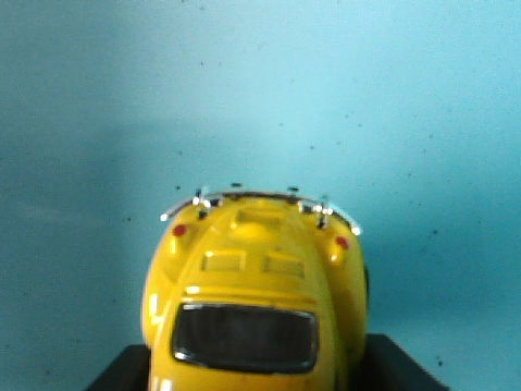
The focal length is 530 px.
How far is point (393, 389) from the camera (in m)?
0.10
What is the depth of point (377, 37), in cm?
15.0
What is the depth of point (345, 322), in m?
0.11
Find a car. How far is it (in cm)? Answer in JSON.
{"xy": [253, 300], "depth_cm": 9.5}
